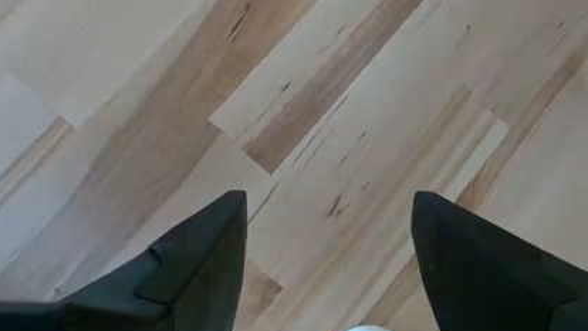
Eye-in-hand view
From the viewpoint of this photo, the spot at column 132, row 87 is 23.6 centimetres away.
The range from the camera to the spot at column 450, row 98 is 26.3 centimetres.
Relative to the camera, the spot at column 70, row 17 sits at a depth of 23.1 centimetres.
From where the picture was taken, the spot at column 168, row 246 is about 7.7 centimetres away.
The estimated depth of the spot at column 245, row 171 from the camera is 24.5 centimetres.
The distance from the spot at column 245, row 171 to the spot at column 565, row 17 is 21.8 centimetres.
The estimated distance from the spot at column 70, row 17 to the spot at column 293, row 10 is 11.7 centimetres.
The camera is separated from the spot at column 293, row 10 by 25.0 centimetres.
